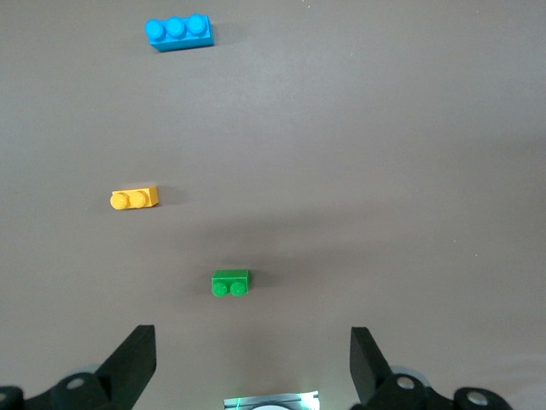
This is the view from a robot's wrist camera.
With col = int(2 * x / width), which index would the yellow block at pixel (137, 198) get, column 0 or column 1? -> Column 0.
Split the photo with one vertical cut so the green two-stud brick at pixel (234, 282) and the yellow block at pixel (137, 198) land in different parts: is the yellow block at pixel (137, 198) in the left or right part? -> Left.
